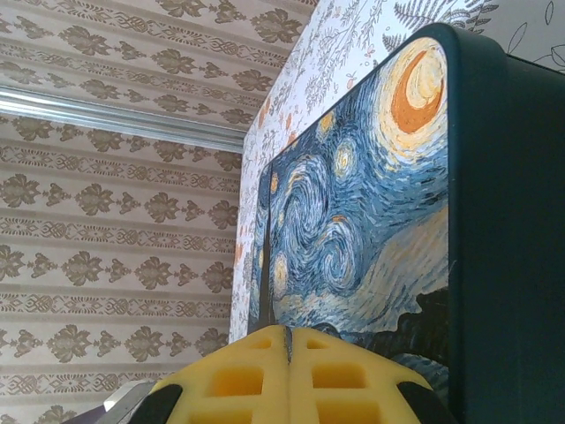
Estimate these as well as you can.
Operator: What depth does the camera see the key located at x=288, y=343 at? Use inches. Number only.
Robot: 3.1
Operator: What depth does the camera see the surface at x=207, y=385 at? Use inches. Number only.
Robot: 2.6
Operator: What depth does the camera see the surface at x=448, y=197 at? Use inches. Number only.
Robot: 2.8
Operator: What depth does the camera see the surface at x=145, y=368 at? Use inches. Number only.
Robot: 26.9
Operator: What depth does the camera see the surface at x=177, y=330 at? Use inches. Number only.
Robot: 28.2
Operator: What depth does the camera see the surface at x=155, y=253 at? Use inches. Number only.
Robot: 28.9
